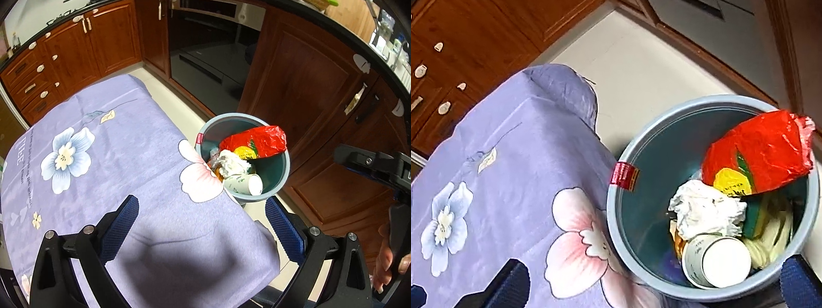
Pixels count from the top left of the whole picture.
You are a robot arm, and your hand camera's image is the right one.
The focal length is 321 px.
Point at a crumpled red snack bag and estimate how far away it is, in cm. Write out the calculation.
Location: (764, 155)
Opposite edges: (743, 121), (775, 190)
Span in the image = √((775 - 743)² + (190 - 121)²) = 76 px
True span ≈ 8.1 cm
Distance = focal length · true span / span in the image = 321 · 8.1 / 76 = 34.2 cm
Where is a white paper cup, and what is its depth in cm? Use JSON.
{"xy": [718, 261], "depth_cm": 30.9}
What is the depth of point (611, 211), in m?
0.36
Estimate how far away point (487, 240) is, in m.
0.36
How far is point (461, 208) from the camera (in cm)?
42.7
